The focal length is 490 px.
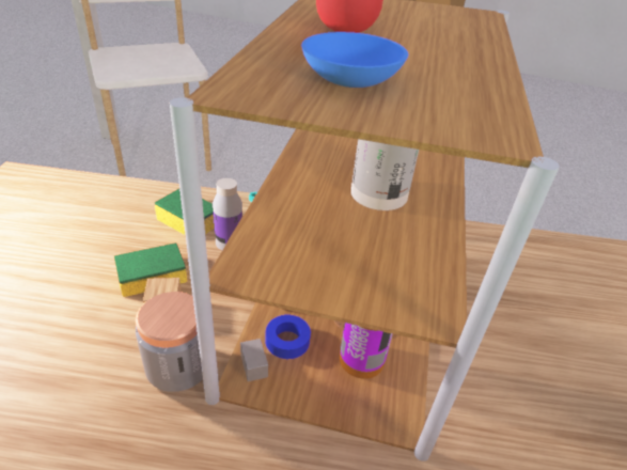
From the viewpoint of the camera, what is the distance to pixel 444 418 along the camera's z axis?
0.470 metres

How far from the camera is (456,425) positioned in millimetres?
558

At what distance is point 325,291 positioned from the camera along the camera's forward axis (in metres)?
0.454

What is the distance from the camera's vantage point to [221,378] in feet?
1.893

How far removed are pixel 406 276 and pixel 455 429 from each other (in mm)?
209

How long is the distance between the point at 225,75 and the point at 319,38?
8.4cm

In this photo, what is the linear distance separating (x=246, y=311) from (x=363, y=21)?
39.7 cm

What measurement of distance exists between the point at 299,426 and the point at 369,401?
0.087 meters

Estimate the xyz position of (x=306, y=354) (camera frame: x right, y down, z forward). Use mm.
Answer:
(-10, 151, 615)

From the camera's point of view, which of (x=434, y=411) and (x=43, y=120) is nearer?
(x=434, y=411)

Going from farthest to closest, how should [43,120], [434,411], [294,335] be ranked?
[43,120] > [294,335] > [434,411]

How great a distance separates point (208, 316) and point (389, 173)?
24.4 centimetres

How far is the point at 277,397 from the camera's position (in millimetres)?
562

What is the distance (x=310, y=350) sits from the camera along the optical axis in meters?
0.619

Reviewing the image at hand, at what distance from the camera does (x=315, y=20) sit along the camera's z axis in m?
0.518

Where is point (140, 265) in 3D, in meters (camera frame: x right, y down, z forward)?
(-0.245, 0.043, 0.682)

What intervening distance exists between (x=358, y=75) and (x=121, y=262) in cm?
47.6

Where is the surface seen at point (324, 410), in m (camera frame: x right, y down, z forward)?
(0.012, 0.201, 0.554)

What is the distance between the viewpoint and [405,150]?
518 mm

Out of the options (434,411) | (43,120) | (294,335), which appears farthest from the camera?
(43,120)

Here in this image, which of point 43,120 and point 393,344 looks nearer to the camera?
point 393,344

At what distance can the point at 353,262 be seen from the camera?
489 mm
